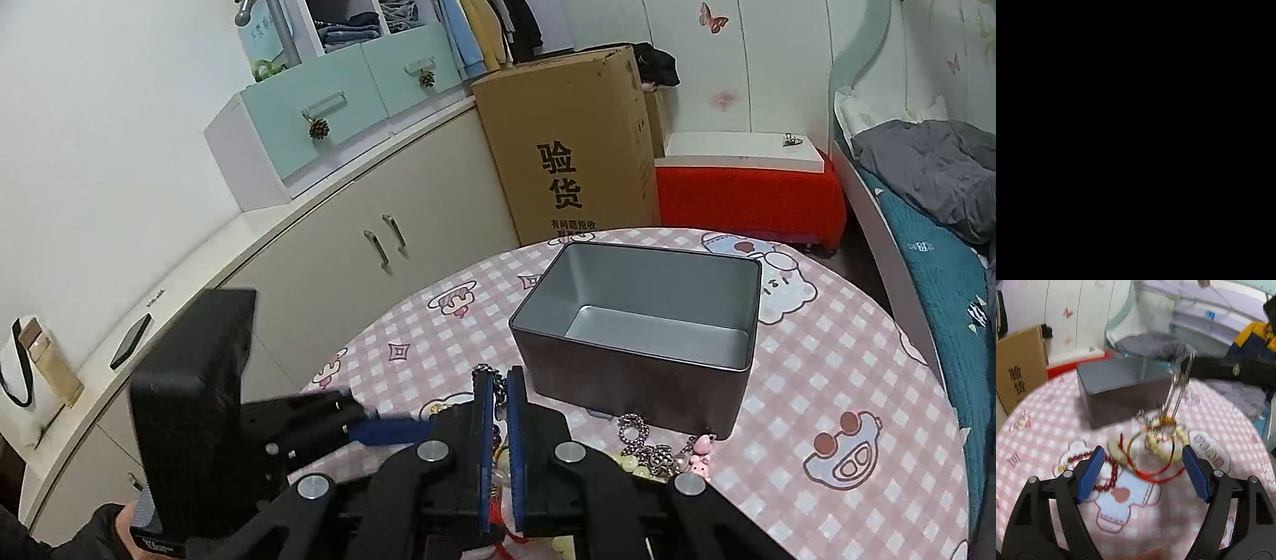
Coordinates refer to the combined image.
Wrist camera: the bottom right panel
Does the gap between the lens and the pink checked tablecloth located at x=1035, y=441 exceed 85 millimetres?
yes
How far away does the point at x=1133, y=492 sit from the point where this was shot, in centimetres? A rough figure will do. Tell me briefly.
The point at x=1133, y=492 has a depth from the camera of 14 centimetres.
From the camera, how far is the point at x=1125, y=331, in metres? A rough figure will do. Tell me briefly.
The camera sees the point at x=1125, y=331 at a depth of 1.52 metres.
